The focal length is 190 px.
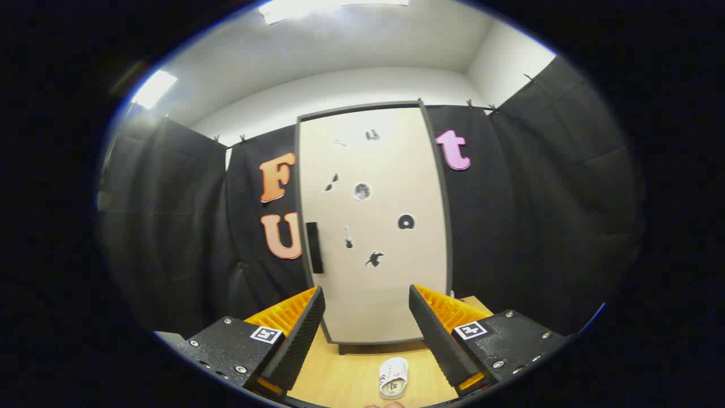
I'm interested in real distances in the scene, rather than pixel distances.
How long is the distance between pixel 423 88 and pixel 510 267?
1.678m

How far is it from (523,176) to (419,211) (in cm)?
87.8

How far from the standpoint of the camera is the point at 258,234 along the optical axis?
1017 mm

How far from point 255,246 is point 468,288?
1.372m

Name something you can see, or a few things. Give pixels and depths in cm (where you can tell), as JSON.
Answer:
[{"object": "shoe cabinet", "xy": [374, 226], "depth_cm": 43.2}, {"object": "dark vertical handle", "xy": [315, 247], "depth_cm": 43.1}, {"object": "pale wooden desk", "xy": [340, 374]}]

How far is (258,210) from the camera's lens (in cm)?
102.6

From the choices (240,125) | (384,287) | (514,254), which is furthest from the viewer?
(240,125)

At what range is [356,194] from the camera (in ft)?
1.435

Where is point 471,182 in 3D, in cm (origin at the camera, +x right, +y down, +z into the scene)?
(62.6, -20.3, 98.7)

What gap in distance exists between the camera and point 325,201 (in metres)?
0.444

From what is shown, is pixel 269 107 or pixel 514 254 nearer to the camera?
pixel 514 254

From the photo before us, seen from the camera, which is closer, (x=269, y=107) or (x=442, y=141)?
(x=442, y=141)

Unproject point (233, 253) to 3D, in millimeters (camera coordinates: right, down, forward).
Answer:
(-858, 309, 933)

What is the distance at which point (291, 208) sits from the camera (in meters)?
1.006

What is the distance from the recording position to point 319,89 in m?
1.241

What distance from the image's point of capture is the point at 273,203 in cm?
101.9

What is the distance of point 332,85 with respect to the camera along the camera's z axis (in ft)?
4.064

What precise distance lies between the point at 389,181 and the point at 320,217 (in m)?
0.194
